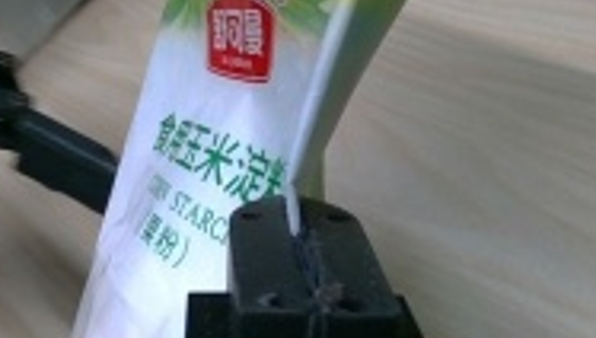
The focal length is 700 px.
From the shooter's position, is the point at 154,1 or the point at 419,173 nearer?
the point at 419,173

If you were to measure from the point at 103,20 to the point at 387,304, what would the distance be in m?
0.355

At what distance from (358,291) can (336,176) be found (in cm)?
19.3

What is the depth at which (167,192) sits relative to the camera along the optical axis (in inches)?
5.90

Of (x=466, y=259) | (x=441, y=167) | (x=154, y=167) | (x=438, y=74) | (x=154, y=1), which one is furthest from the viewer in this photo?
(x=154, y=1)

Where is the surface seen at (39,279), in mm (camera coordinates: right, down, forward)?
(-110, 47, 284)

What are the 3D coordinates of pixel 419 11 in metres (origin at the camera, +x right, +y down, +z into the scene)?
(0.052, -0.069, 0.316)

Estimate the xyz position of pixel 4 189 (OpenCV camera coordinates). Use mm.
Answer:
(-145, 10, 328)

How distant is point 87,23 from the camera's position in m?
0.397

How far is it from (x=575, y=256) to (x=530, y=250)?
0.042 ft

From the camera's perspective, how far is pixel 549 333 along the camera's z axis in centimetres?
21.1

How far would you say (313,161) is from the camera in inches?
4.06

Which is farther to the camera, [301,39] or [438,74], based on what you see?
[438,74]

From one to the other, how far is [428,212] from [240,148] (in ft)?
0.449

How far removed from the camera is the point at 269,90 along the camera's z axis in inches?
4.63

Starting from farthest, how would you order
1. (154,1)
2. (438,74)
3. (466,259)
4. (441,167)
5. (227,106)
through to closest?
1. (154,1)
2. (438,74)
3. (441,167)
4. (466,259)
5. (227,106)

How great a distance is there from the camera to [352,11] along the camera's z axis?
9.5 cm

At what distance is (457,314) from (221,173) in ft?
0.398

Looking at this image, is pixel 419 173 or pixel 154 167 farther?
pixel 419 173

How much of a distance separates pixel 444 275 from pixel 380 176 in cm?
4.9

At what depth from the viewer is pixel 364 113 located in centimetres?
28.7

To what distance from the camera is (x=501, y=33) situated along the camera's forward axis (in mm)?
292

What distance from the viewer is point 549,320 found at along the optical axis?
0.699 feet
